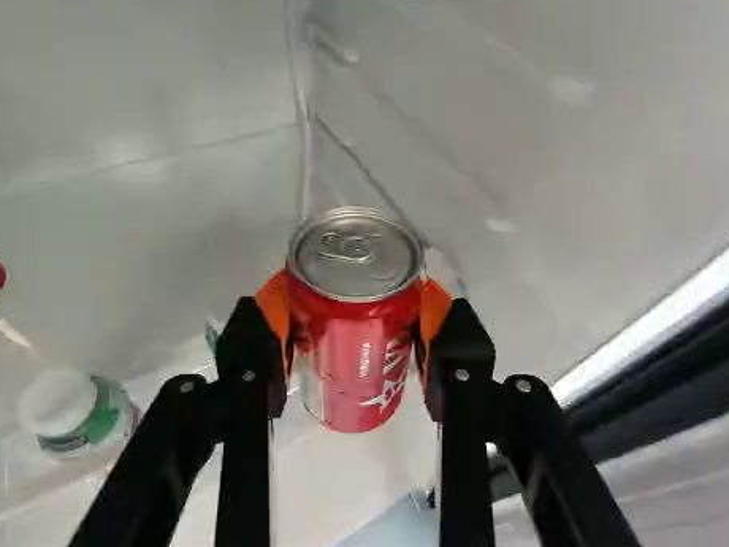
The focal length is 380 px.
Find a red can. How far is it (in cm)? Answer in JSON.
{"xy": [352, 259], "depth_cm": 14.5}
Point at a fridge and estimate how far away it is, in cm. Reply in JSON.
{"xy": [550, 45], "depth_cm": 16.2}
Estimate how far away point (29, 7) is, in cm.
26.7
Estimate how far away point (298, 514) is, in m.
0.487
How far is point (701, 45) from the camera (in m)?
0.120
